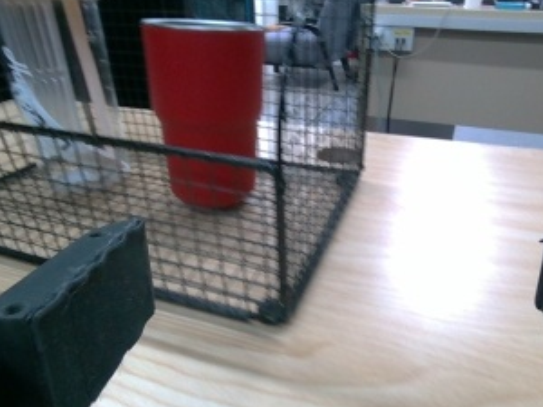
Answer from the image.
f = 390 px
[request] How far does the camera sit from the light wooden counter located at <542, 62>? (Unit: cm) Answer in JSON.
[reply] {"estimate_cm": 127.8}
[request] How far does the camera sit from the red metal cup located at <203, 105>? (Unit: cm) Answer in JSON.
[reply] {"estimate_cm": 27.1}
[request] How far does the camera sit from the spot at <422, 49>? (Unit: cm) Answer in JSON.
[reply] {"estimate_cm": 139.9}
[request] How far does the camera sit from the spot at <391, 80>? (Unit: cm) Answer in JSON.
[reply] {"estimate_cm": 148.5}
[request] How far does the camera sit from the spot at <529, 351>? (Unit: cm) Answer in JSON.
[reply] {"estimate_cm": 19.4}
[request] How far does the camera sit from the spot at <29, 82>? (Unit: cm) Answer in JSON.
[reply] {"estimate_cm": 30.7}
